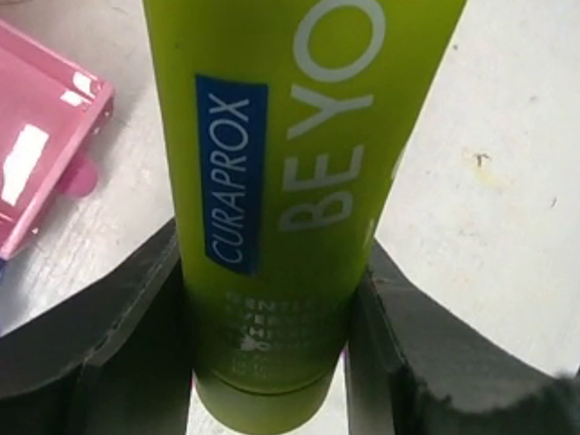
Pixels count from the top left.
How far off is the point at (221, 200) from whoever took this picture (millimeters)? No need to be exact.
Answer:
85
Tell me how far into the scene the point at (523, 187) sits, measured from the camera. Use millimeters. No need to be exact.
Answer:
382
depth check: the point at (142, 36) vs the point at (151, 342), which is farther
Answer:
point at (142, 36)
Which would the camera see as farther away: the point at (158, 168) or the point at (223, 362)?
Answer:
point at (158, 168)
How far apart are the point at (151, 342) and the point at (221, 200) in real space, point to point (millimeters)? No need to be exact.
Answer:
19
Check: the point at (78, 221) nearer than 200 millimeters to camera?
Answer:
no
